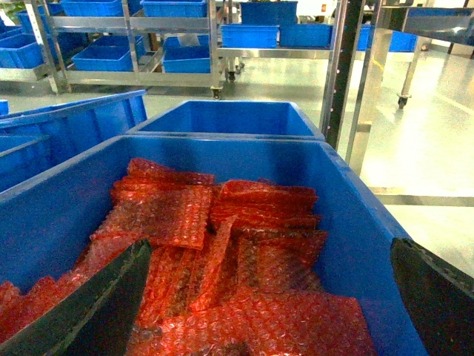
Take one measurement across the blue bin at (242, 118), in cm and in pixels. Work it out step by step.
Physical size ≈ 35.1 cm
Edges: (154, 116), (311, 121)
Size in the image = √((311 − 154)² + (121 − 116)²) = 157 px
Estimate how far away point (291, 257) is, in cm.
37.8
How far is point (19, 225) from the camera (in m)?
0.276
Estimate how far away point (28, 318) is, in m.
0.235
